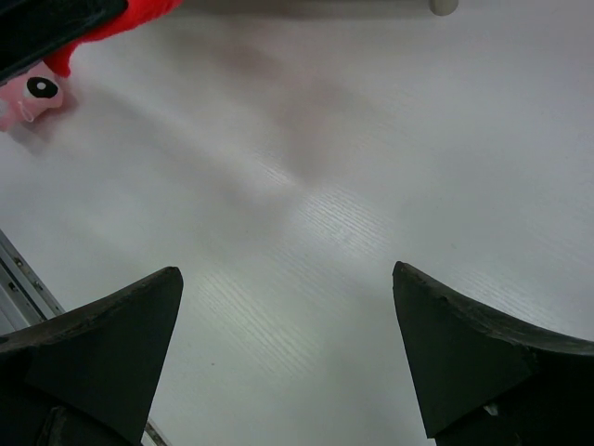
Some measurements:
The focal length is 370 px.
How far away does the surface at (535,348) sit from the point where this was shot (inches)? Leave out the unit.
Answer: 2.5
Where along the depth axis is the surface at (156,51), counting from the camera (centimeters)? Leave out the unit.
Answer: 44.0
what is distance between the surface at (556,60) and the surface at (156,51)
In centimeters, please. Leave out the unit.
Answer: 41.4
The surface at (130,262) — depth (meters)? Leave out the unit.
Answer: 0.381
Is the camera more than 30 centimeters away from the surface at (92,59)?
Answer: Yes.
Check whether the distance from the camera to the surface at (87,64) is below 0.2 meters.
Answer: No.
